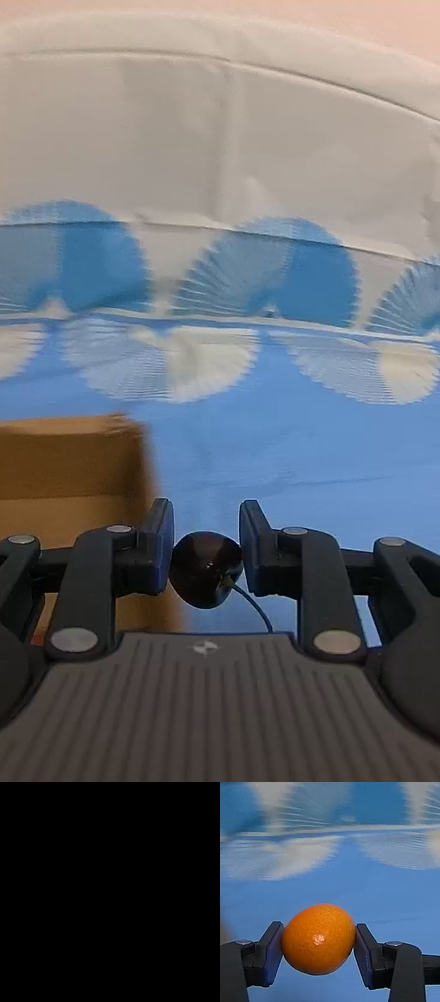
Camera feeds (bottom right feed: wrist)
A gripper closing on the small orange citrus fruit located at 317,939 needs an opening of about 3.1 centimetres.
The picture puts the small orange citrus fruit located at 317,939 at a depth of 12.5 centimetres.
